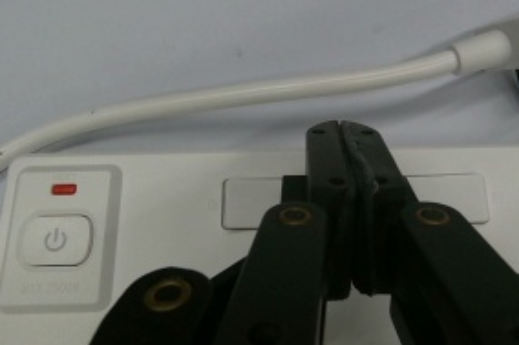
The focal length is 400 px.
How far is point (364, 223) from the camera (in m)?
0.08
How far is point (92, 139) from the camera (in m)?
0.14
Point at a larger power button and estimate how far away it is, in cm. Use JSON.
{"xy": [55, 234], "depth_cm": 10.5}
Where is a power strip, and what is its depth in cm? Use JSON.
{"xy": [114, 216], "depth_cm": 10.8}
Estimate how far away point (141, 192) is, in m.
0.11
